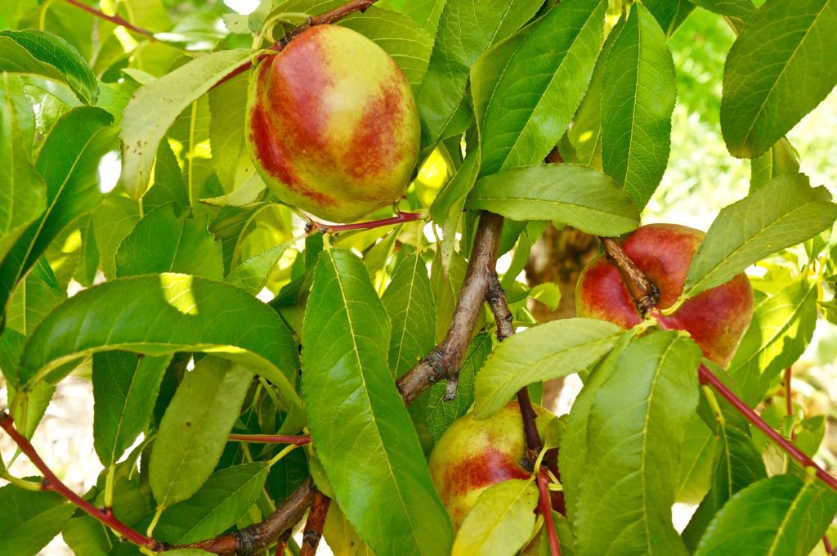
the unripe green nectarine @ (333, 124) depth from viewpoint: 16 inches
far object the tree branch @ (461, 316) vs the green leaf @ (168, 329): the tree branch
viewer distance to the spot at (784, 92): 17 inches
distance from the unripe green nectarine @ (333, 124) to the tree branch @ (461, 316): 3 inches
